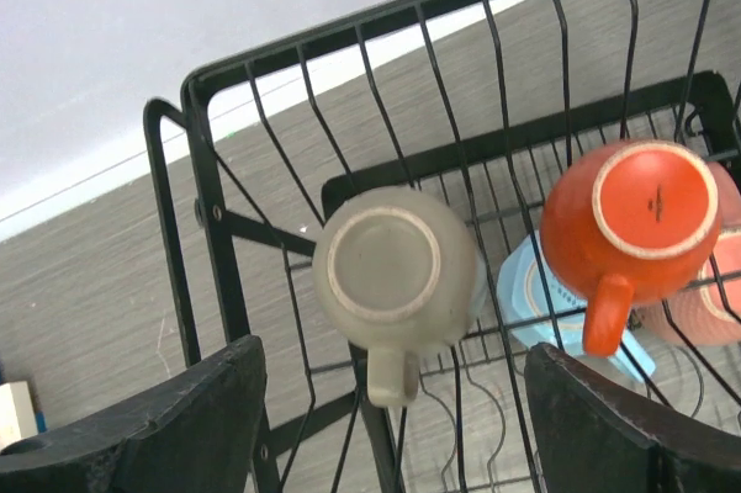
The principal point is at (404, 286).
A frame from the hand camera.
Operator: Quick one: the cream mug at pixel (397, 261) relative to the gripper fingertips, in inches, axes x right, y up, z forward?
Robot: 0.0, 1.0, 1.4
